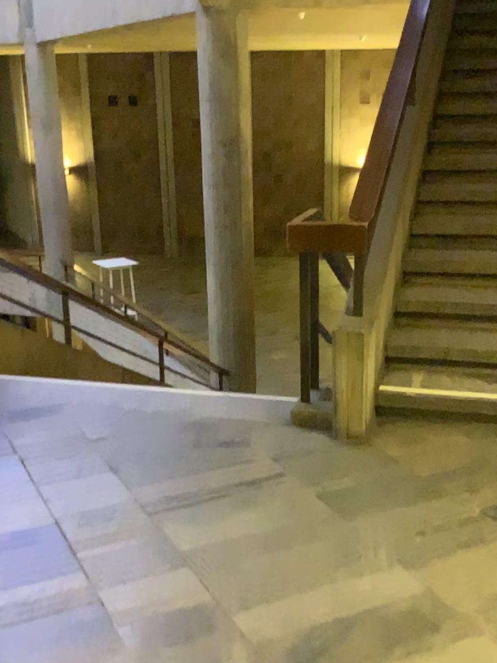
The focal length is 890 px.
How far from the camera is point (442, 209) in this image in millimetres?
4904

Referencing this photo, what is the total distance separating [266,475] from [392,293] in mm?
1465

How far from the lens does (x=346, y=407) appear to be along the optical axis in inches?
148

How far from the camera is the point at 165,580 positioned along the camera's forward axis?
2760mm

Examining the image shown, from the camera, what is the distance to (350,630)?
2474 millimetres

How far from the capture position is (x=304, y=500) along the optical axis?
130 inches

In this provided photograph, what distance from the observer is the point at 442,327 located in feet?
14.5

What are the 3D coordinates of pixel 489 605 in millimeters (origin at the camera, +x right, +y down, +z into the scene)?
(710, 807, 2577)

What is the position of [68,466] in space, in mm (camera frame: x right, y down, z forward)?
(-736, 552, 3650)

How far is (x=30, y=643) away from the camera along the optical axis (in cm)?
246

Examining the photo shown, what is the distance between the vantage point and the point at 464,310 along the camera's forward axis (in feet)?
14.7

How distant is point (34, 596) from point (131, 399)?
5.79ft

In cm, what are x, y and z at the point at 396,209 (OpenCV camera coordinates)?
(67, -55, 405)

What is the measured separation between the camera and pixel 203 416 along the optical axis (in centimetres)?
412
